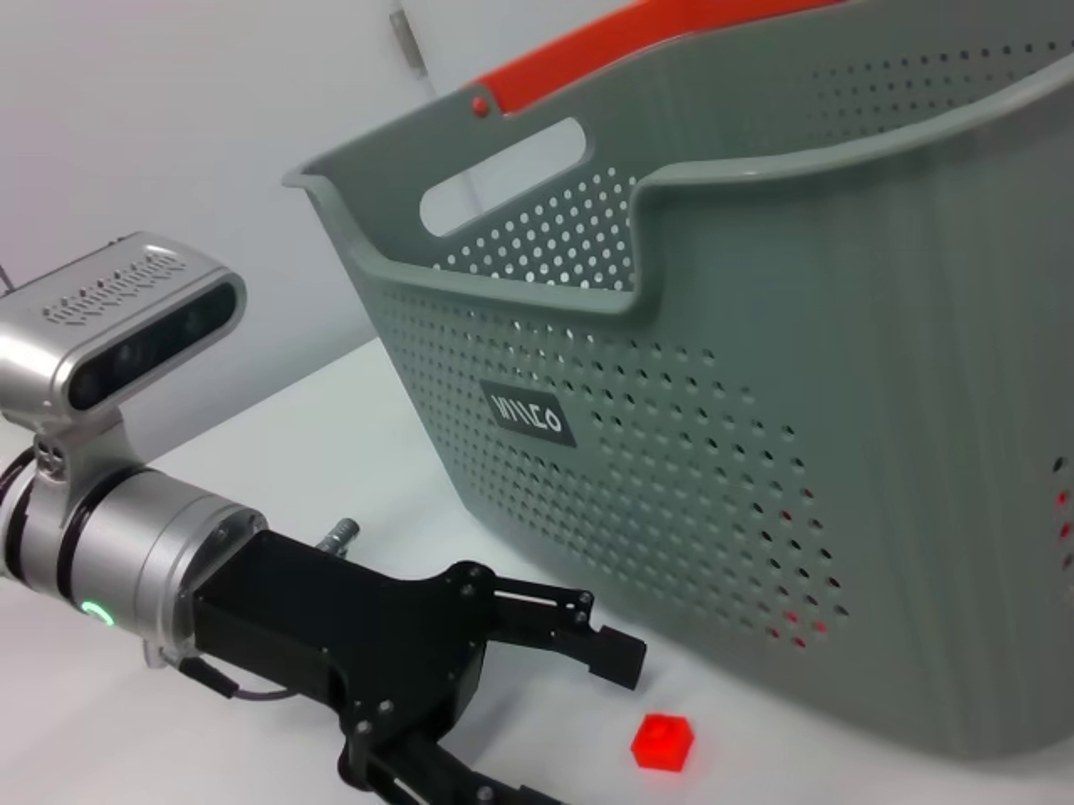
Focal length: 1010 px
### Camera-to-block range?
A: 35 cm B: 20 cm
A

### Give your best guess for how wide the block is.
2 cm

